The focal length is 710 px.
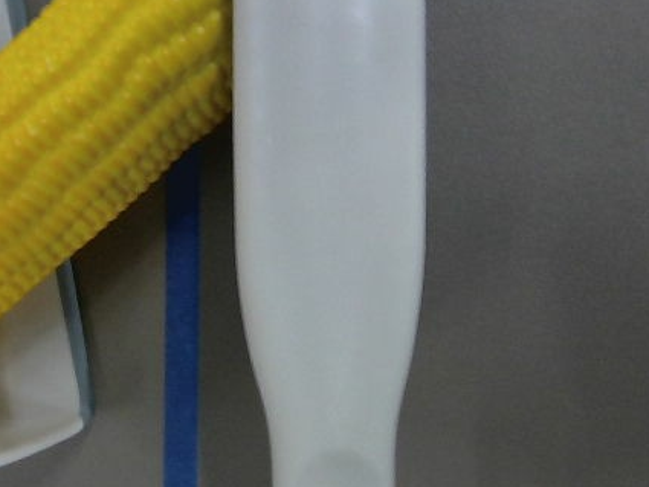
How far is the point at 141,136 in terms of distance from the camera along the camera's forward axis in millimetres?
162

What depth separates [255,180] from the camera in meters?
0.123

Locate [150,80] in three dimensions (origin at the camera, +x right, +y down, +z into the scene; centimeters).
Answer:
(-3.9, -3.7, 15.8)

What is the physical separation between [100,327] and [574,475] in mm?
142

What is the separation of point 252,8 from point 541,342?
4.93 inches

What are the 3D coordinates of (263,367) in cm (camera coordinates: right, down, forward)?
(-1.1, 2.2, 12.2)

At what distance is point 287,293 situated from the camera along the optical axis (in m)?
0.120

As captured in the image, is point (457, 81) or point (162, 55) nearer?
point (162, 55)

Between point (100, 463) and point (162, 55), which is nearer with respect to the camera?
point (162, 55)

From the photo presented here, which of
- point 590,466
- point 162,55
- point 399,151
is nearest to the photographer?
point 399,151

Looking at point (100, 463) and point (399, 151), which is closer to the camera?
point (399, 151)

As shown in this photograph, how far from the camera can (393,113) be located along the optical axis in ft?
0.408

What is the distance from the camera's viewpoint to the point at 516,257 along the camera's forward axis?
20.3 cm

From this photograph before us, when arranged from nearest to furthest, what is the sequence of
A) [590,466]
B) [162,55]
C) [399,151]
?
[399,151] → [162,55] → [590,466]

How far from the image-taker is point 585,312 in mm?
201

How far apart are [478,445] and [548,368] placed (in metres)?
0.029

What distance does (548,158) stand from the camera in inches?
8.07

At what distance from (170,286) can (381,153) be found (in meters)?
0.104

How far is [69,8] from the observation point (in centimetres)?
15.9

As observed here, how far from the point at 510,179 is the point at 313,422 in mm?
113

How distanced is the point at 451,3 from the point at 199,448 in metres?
0.148

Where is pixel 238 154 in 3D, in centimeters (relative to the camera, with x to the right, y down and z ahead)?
(-1.5, -1.6, 12.7)

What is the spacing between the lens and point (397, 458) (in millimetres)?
200
